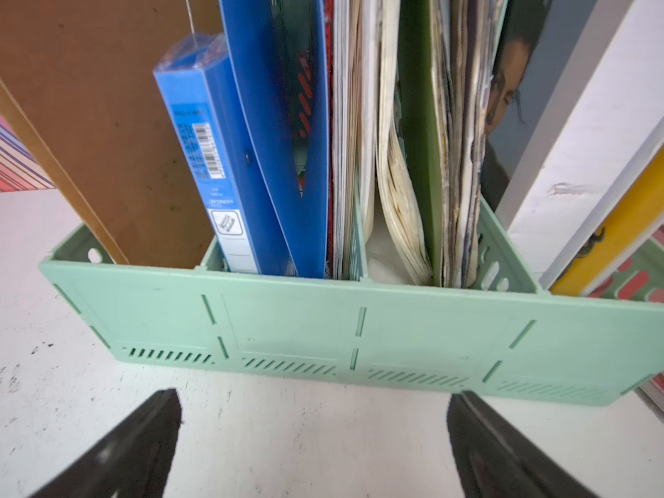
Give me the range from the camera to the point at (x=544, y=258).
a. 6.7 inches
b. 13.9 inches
a.

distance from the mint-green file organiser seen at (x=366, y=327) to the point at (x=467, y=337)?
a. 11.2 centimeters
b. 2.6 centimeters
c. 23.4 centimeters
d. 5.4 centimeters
d.

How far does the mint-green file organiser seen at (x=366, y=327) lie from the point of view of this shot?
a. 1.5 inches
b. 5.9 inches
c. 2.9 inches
b.

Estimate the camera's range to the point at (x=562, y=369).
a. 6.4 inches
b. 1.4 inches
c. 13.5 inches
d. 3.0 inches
a.

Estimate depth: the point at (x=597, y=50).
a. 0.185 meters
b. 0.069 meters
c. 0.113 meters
c.

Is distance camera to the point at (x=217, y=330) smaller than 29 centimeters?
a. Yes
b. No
a.

